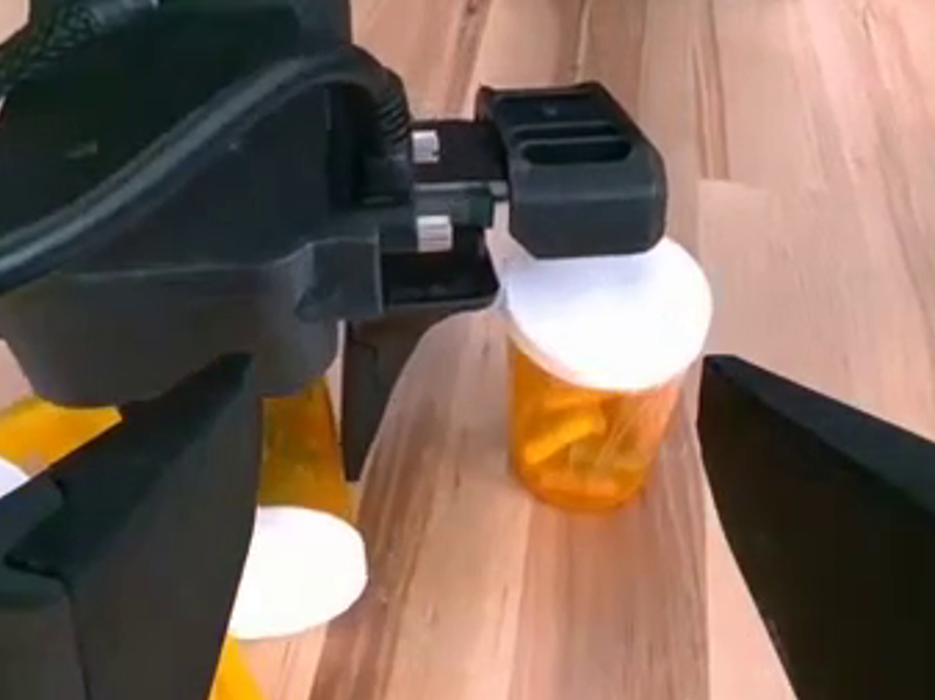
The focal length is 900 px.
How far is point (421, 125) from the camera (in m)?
0.195
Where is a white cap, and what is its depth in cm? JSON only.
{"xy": [609, 314], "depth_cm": 19.4}
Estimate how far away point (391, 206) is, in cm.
13.0
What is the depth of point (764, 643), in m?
0.205
